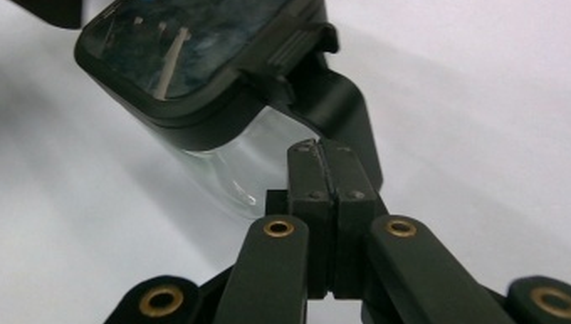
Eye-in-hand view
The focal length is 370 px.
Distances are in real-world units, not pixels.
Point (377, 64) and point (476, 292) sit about seventeen centimetres from each other.
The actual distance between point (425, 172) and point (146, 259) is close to fourteen centimetres.
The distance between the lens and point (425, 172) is sixteen centimetres.
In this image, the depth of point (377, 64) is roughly twenty centimetres.
